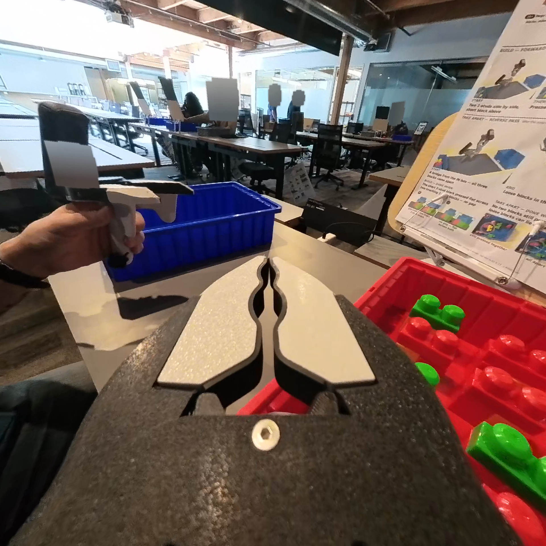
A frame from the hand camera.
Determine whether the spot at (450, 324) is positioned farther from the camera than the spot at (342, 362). yes
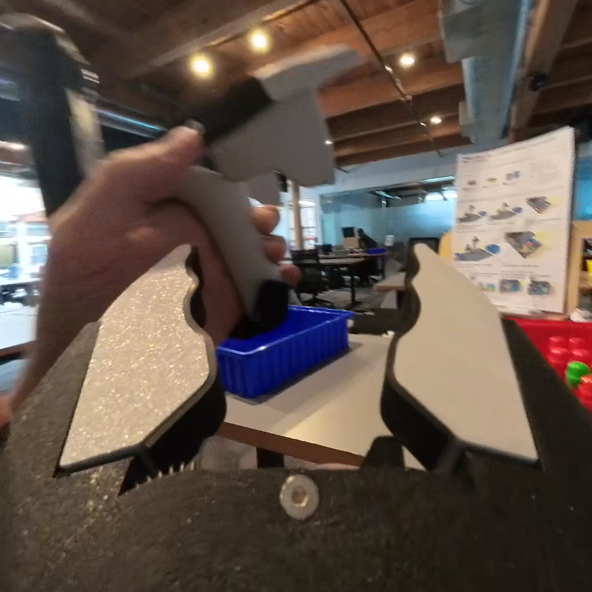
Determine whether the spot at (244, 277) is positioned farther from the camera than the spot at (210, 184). yes
